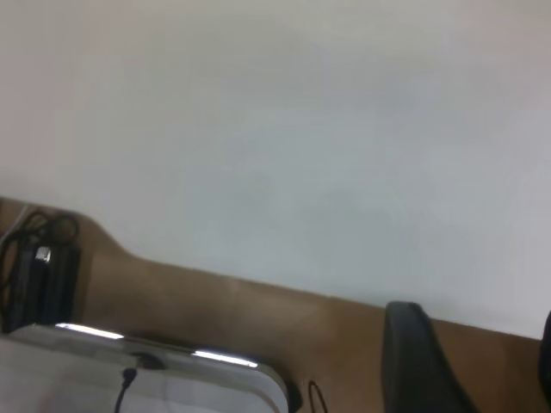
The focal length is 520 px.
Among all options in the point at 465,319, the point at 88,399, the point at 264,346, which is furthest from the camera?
the point at 264,346

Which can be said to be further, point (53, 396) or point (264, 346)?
point (264, 346)

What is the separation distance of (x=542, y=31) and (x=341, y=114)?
166 mm

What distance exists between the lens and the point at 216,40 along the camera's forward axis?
0.41 meters

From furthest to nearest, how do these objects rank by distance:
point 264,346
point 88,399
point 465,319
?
point 264,346 > point 88,399 > point 465,319

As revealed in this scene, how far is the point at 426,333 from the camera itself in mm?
107

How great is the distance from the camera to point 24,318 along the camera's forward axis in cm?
123.8

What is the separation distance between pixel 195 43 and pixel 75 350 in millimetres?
528

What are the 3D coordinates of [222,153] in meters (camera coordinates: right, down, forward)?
(-0.037, -0.044, 0.402)

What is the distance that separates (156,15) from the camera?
41.8 centimetres

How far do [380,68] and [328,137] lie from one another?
2.63 inches

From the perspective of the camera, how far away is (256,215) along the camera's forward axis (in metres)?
0.40

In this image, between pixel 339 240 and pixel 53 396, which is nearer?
pixel 339 240

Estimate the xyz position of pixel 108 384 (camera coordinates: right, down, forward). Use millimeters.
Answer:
(-218, 233, 707)

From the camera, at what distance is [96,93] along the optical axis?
0.41m

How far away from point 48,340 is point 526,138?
709 mm

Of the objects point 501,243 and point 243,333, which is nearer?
point 501,243

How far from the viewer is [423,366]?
0.310 ft

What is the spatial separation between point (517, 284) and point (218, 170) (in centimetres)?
23.4

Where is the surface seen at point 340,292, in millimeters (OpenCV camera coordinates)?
(51, 60, 386)

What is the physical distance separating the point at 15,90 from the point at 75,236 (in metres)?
0.97

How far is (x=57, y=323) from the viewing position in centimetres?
124.6

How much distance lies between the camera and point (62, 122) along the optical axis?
40.9 centimetres
